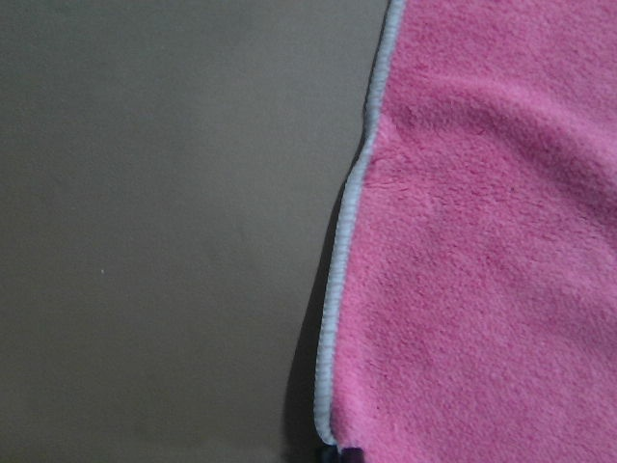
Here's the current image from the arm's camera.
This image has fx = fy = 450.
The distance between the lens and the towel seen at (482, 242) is 17.5 cm.
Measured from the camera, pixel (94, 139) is 16.9 cm away.
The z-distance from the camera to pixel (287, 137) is 17.5 cm.
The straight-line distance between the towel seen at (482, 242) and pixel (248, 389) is 10.5 cm.
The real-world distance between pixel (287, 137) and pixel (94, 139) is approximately 7.3 cm.
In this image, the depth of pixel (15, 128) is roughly 16.7 cm.
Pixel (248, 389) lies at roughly 16.6 cm from the camera.
